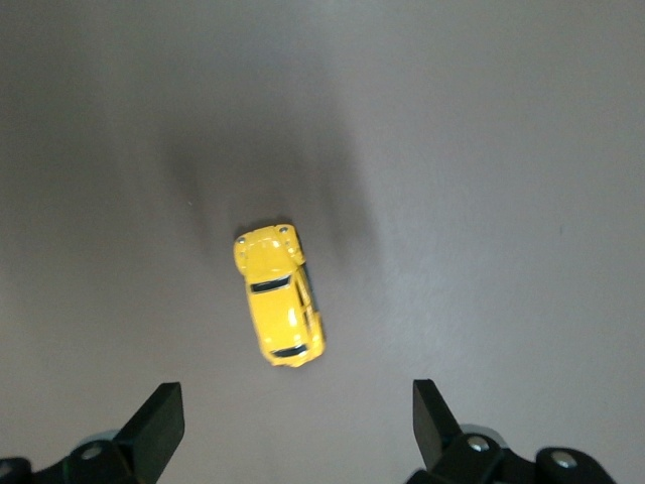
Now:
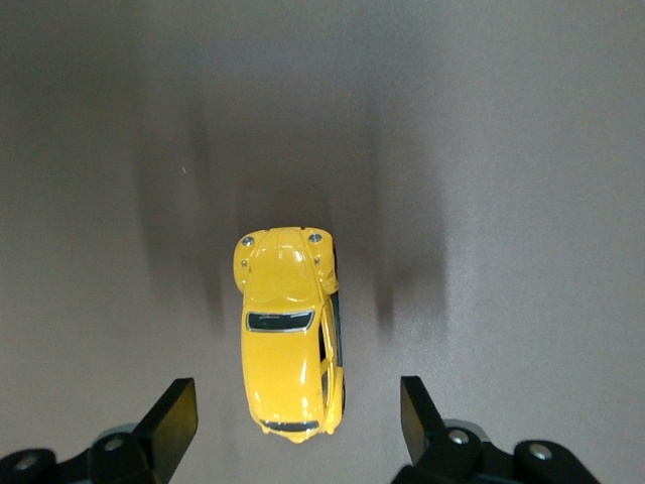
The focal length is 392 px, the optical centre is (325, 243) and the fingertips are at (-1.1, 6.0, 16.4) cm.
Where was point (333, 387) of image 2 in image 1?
[313, 322]
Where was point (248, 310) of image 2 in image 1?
[249, 282]
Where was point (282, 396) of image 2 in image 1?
[281, 332]
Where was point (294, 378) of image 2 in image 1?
[287, 318]
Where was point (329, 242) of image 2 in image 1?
[292, 231]
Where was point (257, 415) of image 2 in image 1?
[265, 348]
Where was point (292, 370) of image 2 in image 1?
[284, 313]
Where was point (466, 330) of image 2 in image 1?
[394, 272]
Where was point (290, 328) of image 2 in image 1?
[277, 287]
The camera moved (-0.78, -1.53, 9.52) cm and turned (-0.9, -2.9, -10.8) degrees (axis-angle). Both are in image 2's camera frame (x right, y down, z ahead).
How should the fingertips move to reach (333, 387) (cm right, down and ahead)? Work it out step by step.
Match in image 1: (313, 322)
Lens distortion: small
With the camera's turn undone = (313, 322) rotated by (0.9, 2.9, 10.8) degrees = (319, 314)
Shift in y = 314 - 387 = -73 px
Pixels from centre = 314 - 243 = 71 px
Depth = (focal length · move down - pixels from centre · move ahead) / shift = (392 · (-1.53) - 71 · 9.52) / (-73) = (-599.76 - 675.92) / (-73) = -1275.68 / (-73) = 17.5 cm
Right of the camera = (x - centre x) · depth / focal length = (333 - 325) · 17.5 / 392 = 0.4 cm
Down from the camera = (y - centre y) · depth / focal length = (387 - 243) · 17.5 / 392 = 6.4 cm
From the fingertips = (right, down, depth) - fingertips = (0.4, 6.4, 17.5) - (-1.1, 6.0, 16.4) = (1.5, 0.4, 1.1) cm
Between the fingers? maybe
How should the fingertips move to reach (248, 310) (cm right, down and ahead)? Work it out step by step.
Match in image 1: (249, 282)
Lens distortion: small
With the camera's turn undone = (249, 282) rotated by (0.9, 2.9, 10.8) degrees = (264, 263)
Shift in y = 263 - 310 = -47 px
Pixels from centre = 263 - 243 = 20 px
Depth = (focal length · move down - pixels from centre · move ahead) / shift = (392 · (-1.53) - 20 · 9.52) / (-47) = (-599.76 - 190.4) / (-47) = -790.16 / (-47) = 16.8 cm
Right of the camera = (x - centre x) · depth / focal length = (248 - 325) · 16.8 / 392 = -3.3 cm
Down from the camera = (y - centre y) · depth / focal length = (310 - 243) · 16.8 / 392 = 2.9 cm
From the fingertips = (right, down, depth) - fingertips = (-3.3, 2.9, 16.8) - (-1.1, 6.0, 16.4) = (-2.2, -3.1, 0.4) cm
Between the fingers? no
